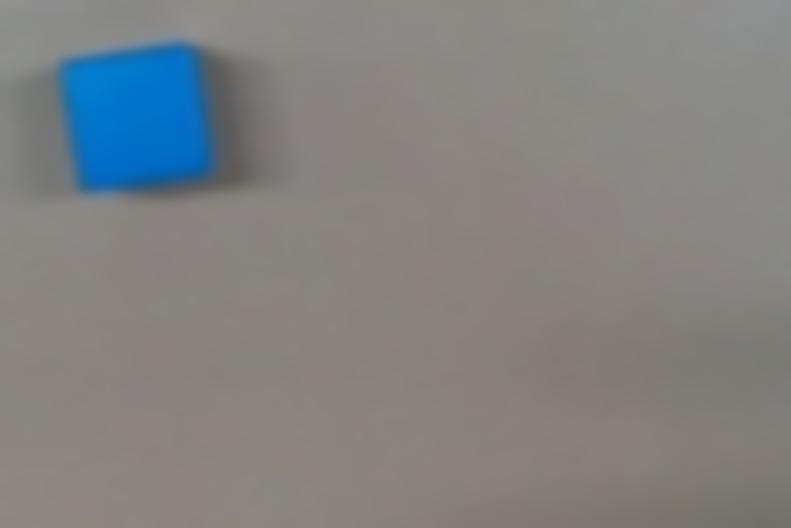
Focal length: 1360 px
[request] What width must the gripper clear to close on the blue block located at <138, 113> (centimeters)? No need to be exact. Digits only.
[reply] 5
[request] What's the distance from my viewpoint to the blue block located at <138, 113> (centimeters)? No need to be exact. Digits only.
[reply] 50
